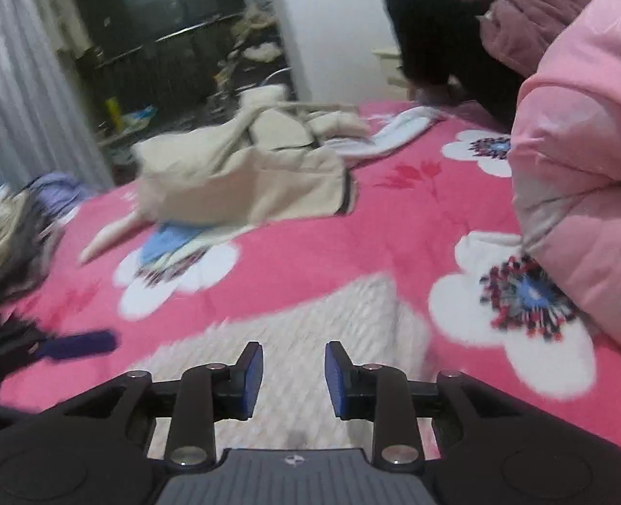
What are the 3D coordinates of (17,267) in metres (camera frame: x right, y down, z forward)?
(-0.565, 0.023, 0.526)

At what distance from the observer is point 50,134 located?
1300 mm

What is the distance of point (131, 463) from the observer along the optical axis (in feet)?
0.163

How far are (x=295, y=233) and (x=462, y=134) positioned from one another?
1.447 ft

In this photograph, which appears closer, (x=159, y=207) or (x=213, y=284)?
(x=213, y=284)

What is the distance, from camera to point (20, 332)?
17.8 centimetres

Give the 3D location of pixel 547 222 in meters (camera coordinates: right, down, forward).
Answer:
(0.214, -0.029, 0.274)

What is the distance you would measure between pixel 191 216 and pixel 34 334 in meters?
0.367

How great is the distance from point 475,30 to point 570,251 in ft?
1.934

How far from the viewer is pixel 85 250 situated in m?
0.568

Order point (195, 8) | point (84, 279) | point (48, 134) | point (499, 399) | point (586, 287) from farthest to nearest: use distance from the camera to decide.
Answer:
point (195, 8) > point (48, 134) > point (84, 279) > point (586, 287) > point (499, 399)

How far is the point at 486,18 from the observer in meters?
0.581

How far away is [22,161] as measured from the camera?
130.1 centimetres

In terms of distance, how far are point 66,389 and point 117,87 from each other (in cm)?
316.2

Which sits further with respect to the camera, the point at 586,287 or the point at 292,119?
the point at 292,119

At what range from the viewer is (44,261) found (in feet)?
1.959

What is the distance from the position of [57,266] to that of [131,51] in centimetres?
286.9

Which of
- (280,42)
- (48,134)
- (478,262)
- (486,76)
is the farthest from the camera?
(280,42)

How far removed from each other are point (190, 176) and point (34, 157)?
145.4cm

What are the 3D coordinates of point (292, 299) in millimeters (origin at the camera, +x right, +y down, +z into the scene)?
(-19, 50, 377)

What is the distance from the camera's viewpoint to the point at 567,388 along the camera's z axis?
0.221 metres

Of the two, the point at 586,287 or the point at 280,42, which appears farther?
the point at 280,42

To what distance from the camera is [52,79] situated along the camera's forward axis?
3.936 ft
